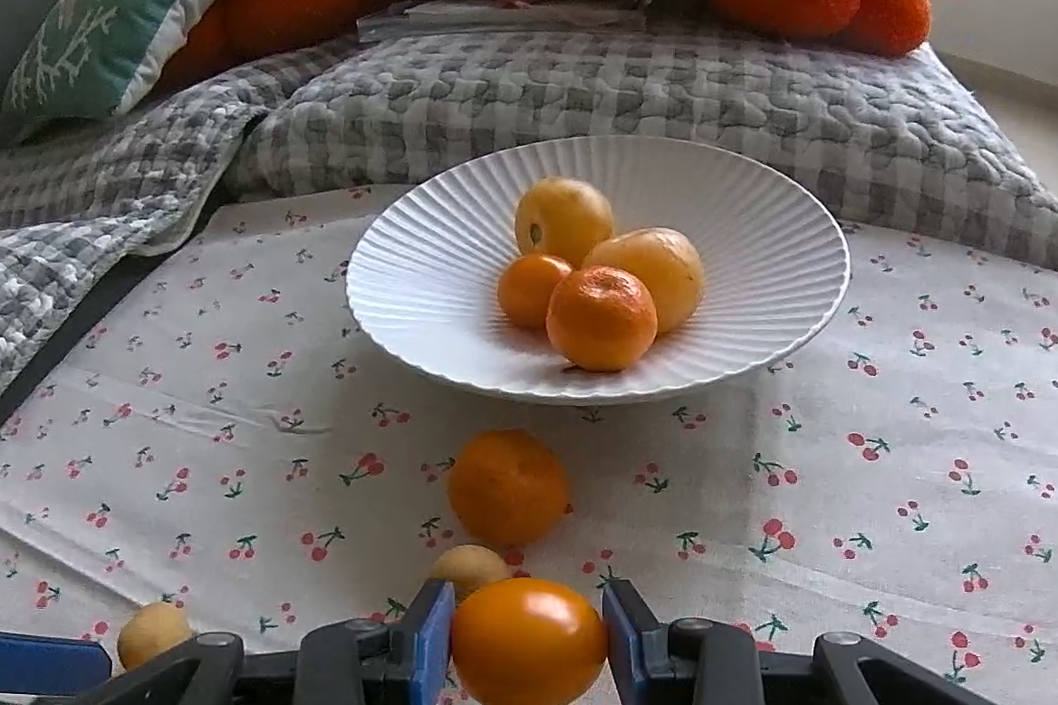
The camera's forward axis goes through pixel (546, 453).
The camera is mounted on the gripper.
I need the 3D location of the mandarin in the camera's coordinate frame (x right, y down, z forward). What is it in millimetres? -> (-6, 15, 206)
